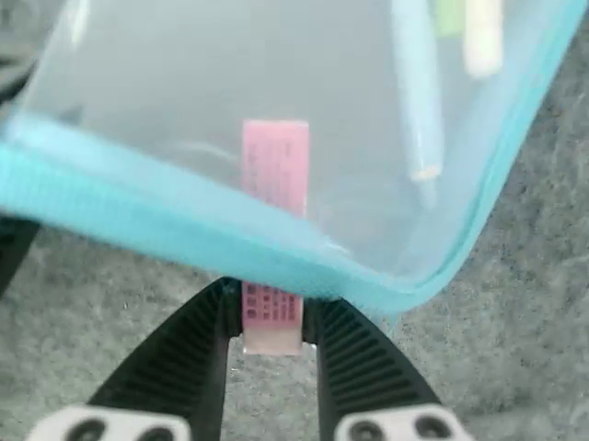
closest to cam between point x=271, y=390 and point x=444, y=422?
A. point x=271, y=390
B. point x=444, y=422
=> B
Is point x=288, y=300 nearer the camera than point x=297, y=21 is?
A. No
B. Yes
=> B
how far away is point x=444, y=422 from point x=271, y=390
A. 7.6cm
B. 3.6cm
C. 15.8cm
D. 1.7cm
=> C
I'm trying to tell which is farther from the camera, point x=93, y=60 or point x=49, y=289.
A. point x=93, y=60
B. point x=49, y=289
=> B
